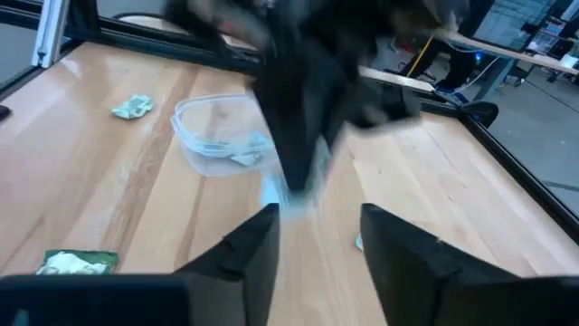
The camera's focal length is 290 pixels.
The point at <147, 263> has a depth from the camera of 22.7 cm.
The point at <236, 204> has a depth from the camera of 29.4 cm.
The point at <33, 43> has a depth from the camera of 42.9 cm.
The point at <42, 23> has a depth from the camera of 40.5 cm.
